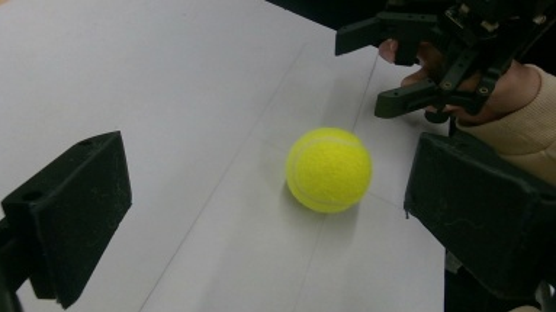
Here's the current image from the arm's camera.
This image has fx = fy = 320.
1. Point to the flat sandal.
Not in view.
2. Where in the image do you see the ball, and how far from the camera (in mm)?
x=328, y=170, 219 millimetres
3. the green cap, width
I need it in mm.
No green cap visible.
